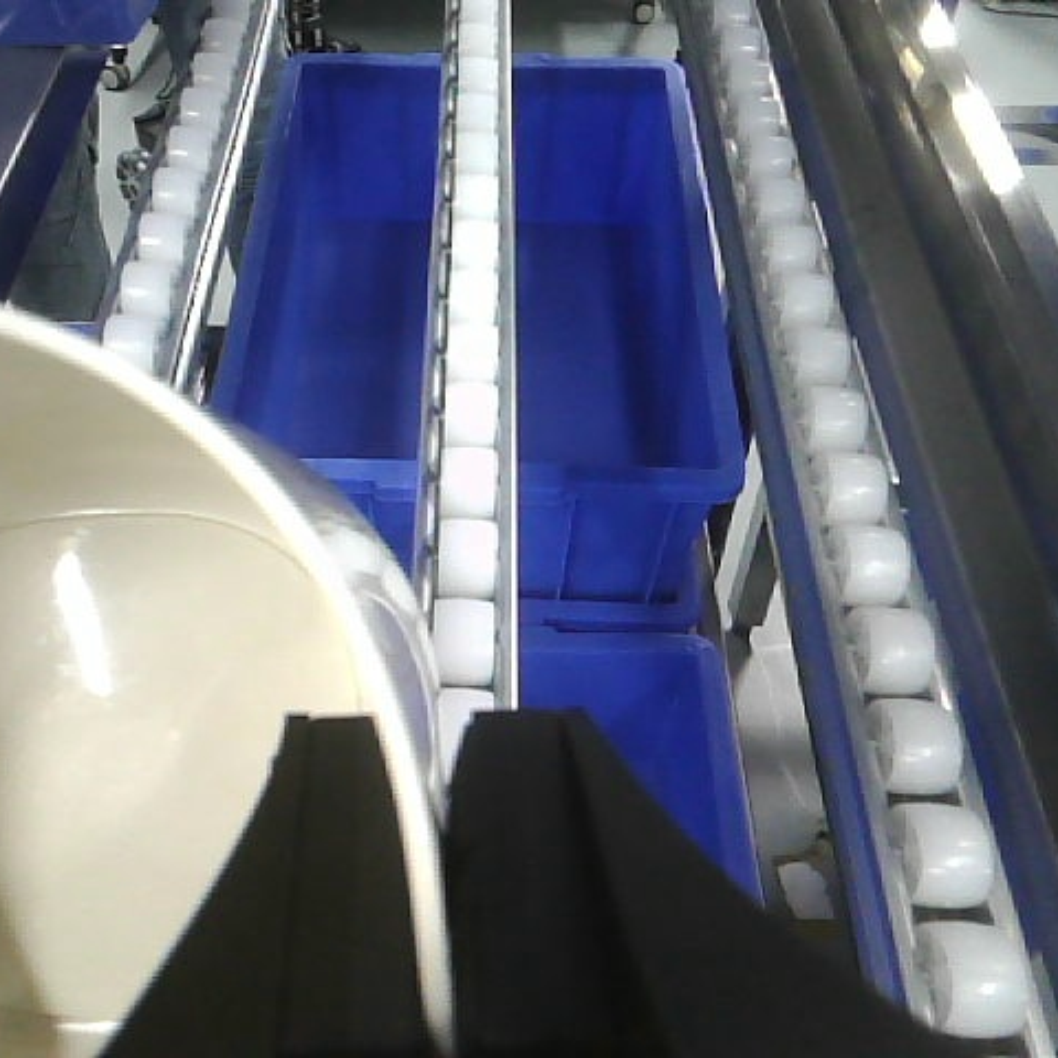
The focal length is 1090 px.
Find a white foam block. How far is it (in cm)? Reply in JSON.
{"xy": [915, 737], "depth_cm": 34.9}
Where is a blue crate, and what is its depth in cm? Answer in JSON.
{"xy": [633, 441], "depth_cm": 87.6}
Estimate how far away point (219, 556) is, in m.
0.174
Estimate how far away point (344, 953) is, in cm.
8.0
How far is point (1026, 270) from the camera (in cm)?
45.4
